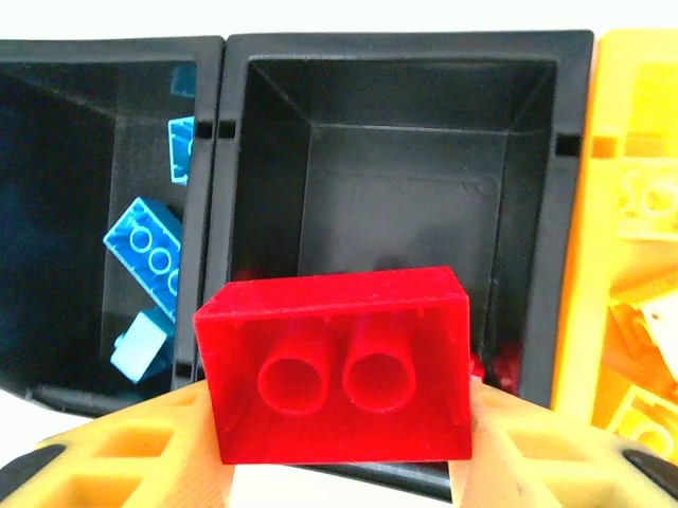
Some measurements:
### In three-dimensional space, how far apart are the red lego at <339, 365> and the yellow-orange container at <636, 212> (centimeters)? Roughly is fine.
16 cm

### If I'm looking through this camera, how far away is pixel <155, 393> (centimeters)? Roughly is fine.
21 cm

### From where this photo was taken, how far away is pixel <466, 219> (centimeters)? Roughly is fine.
20 cm

